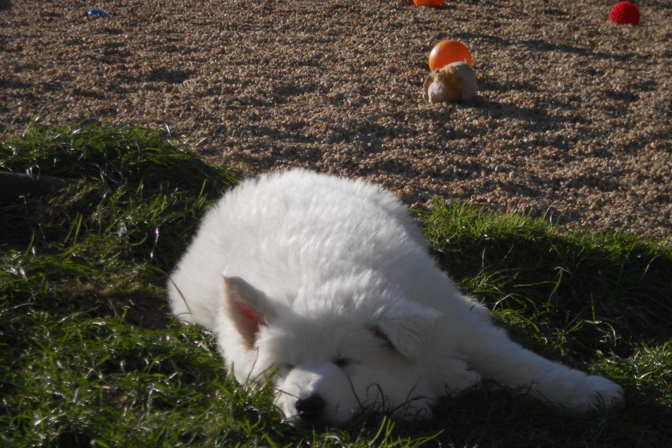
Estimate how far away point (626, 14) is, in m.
7.949
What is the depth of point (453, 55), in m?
6.297
